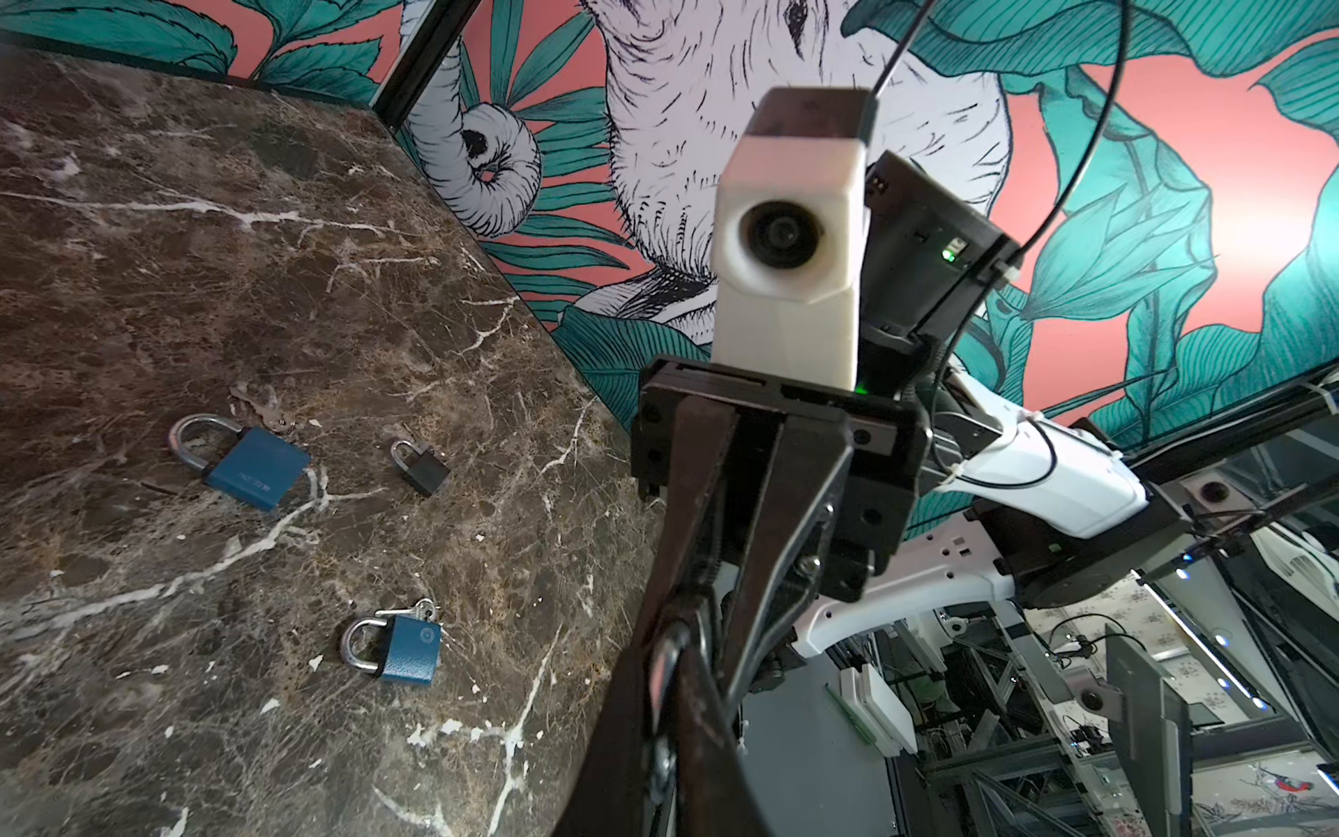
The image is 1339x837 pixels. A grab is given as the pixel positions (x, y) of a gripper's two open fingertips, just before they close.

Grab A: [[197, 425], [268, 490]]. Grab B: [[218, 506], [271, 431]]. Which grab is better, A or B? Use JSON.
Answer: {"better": "B", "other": "finger_hits_object"}

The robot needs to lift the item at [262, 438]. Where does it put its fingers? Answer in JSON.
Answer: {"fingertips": [[210, 446], [304, 495]]}

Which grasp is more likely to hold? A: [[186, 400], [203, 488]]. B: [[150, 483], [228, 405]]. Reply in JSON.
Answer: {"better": "B", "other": "blocked"}

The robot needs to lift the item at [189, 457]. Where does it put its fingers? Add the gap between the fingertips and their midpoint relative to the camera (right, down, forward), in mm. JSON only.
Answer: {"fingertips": [[149, 490], [229, 400]], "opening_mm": 74, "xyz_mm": [-293, 23, 297]}

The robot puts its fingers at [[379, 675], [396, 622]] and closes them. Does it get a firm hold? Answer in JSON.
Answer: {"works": false, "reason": "too_narrow"}

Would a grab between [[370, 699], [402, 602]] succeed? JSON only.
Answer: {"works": true}

